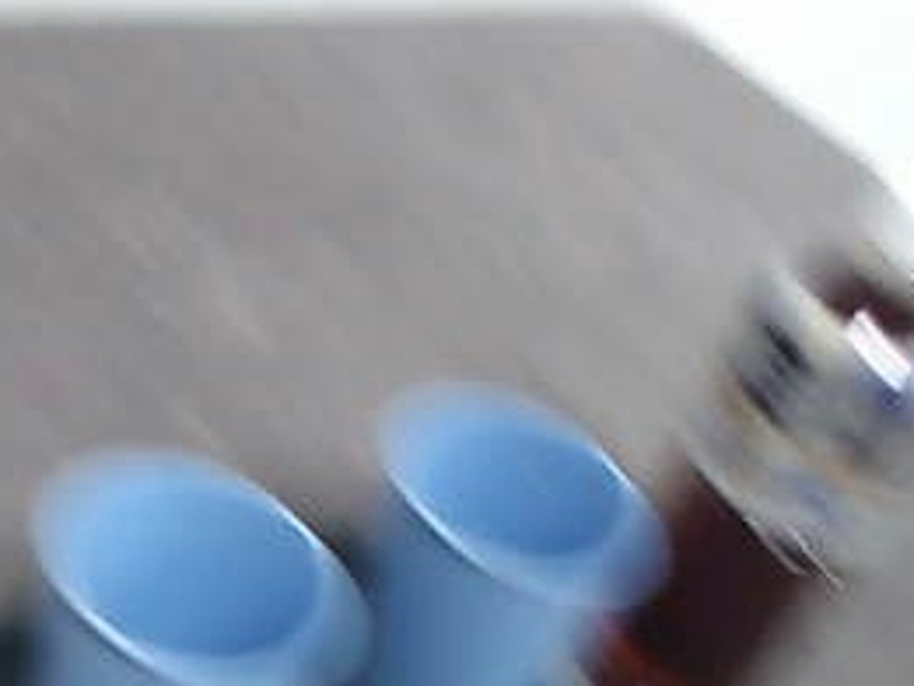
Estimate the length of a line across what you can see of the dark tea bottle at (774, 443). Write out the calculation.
Actual size ≈ 6.4 cm
Opposite edges: (712, 406), (883, 508)
Size in pixels = √((883 - 712)² + (508 - 406)²) = 199 px
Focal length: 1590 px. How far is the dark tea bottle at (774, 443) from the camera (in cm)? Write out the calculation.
Distance from the camera = focal length × actual size / size in pixels = 1590 × 6.4 / 199 = 51.1 cm
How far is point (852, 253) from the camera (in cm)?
50.1
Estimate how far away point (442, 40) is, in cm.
100.1
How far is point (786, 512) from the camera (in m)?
0.53
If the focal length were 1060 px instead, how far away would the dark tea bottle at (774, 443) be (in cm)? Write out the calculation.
Distance from the camera = focal length × actual size / size in pixels = 1060 × 6.4 / 199 = 34.1 cm
